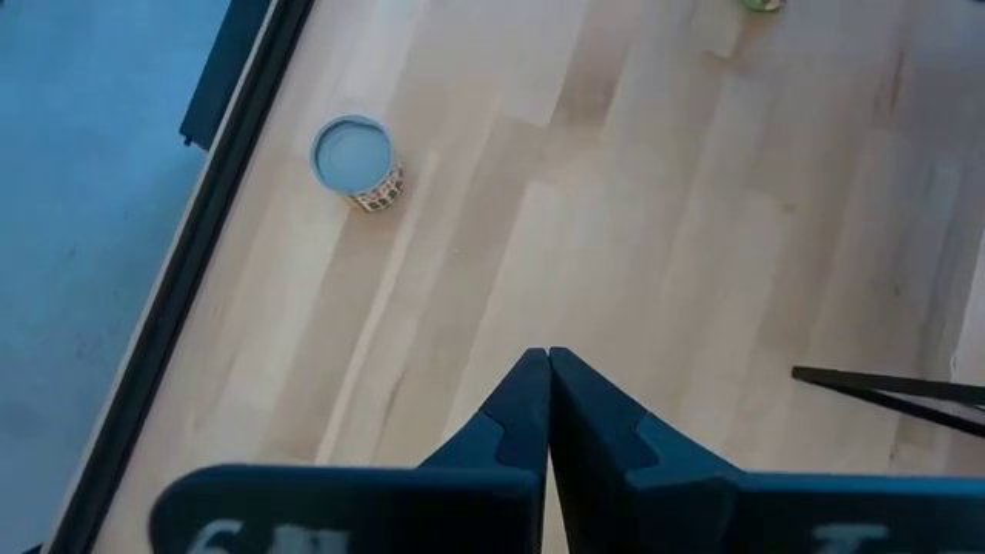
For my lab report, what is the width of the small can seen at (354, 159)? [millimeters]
Around 79 mm
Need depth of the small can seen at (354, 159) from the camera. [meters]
Around 0.391 m
